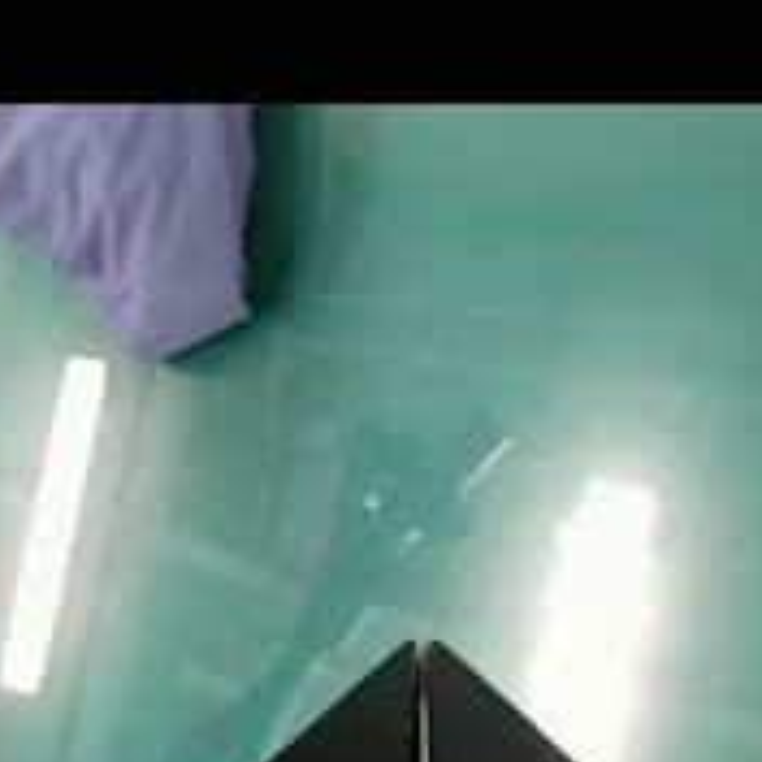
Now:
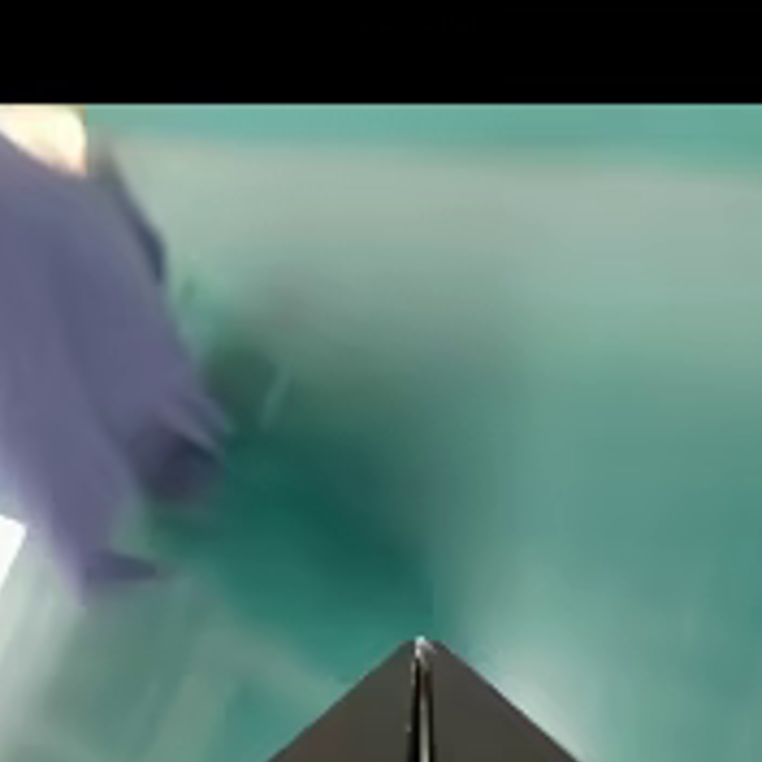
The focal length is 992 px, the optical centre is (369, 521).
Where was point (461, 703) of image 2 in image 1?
on the gripper
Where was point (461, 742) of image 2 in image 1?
on the gripper
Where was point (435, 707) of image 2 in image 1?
on the gripper
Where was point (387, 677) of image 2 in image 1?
on the gripper
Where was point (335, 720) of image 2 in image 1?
on the gripper
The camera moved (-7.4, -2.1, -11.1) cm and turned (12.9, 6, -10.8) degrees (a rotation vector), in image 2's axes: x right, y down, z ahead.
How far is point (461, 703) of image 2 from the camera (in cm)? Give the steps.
Same point in image 1: it moves with the camera, so can't triangulate
Depth by eye: about 13.9 cm
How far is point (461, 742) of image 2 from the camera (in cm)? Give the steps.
Same point in image 1: it moves with the camera, so can't triangulate
Depth by eye: about 12.7 cm
